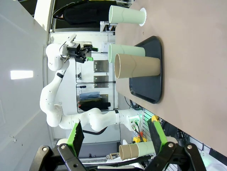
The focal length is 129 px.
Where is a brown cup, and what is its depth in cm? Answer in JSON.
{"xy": [138, 67], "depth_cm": 41.3}
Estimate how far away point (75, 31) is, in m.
4.377
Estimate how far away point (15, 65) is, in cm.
203.4
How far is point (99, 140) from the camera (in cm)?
493.7
